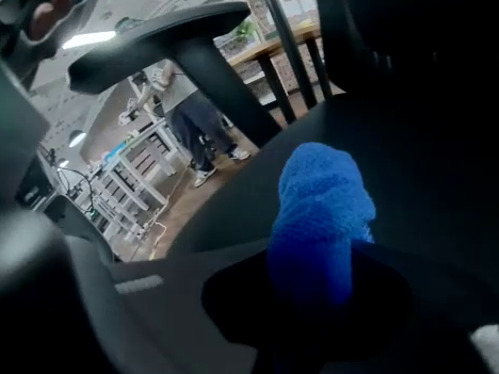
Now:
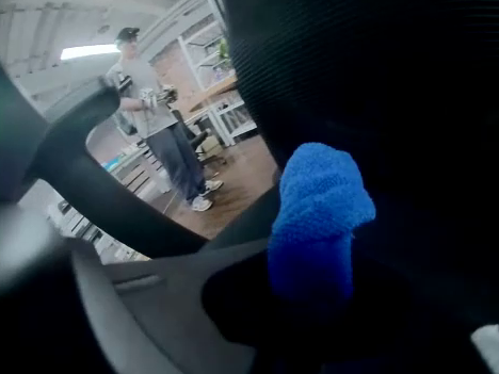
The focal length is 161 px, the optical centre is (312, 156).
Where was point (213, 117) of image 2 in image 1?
hidden
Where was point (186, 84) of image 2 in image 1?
hidden
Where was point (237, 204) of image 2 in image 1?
hidden
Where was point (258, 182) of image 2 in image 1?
hidden
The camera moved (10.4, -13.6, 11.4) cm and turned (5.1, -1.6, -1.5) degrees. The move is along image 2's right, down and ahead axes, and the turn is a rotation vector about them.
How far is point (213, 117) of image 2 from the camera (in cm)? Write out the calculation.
Same point in image 1: hidden, so can't triangulate
Estimated depth ≈ 237.0 cm
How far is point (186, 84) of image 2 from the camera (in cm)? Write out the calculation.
Same point in image 1: hidden, so can't triangulate
Estimated depth ≈ 243.8 cm
